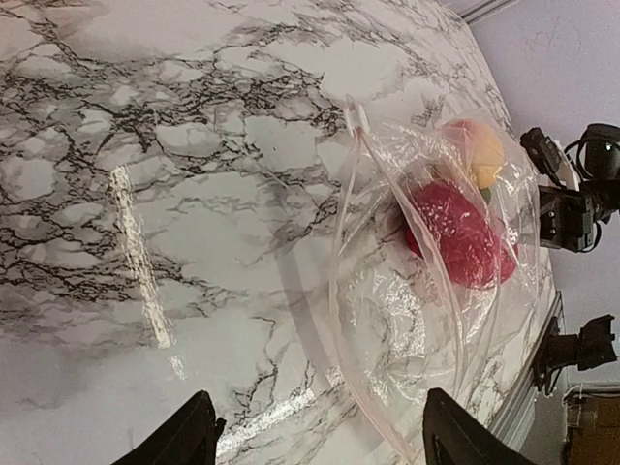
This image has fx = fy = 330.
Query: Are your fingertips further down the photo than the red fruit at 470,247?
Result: yes
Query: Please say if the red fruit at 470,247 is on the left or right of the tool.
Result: right
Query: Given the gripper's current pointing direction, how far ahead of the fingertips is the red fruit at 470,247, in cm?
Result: 15.3 cm
